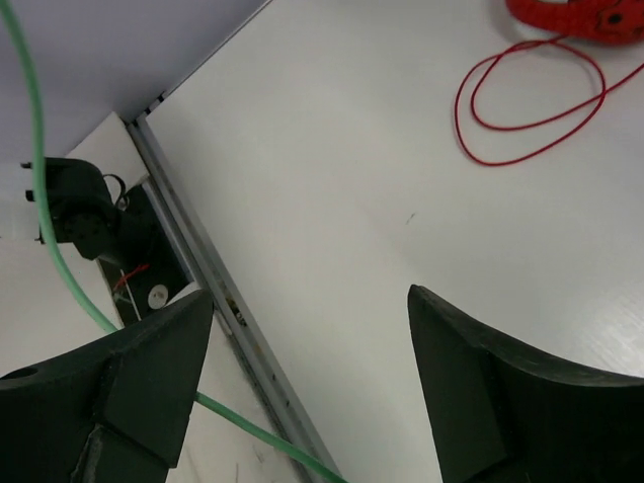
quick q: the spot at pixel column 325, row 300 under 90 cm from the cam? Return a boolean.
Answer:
true
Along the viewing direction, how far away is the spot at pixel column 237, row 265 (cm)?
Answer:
Looks like 44.5 cm.
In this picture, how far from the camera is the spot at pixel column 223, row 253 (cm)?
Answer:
That's 45.9 cm.
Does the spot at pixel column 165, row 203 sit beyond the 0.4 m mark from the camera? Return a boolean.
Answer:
true
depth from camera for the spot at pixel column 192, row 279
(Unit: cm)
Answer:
Close to 45.7 cm.
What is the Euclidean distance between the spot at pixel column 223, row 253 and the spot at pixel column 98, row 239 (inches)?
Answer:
Around 5.1 in, point to point.
